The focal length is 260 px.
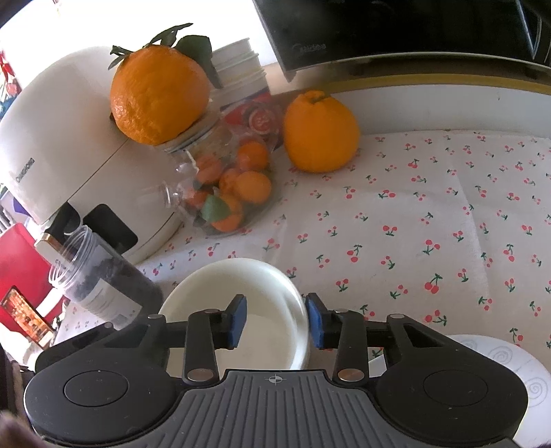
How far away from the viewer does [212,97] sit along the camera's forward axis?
0.26 metres

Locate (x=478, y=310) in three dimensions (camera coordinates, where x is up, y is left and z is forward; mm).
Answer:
(-56, -155, 147)

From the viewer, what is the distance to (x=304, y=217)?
0.27 m

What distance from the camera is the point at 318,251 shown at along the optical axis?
24.0 centimetres

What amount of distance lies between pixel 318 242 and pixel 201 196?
136mm

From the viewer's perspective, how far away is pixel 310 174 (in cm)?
31.4

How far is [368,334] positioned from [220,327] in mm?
57

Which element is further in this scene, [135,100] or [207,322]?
[135,100]

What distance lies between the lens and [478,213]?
195 millimetres

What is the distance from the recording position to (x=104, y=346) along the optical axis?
6.2 cm

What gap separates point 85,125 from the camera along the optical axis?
0.21 meters

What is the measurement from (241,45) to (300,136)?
150mm

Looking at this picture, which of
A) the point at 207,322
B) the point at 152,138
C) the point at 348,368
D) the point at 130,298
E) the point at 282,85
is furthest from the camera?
the point at 282,85

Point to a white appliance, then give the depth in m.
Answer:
[69, 161], 0.210 m

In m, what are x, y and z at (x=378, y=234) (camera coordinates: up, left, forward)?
(0.003, -0.095, 0.227)

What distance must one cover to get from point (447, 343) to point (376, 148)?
0.982 feet

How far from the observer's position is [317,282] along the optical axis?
219mm

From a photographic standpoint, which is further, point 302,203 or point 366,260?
point 302,203
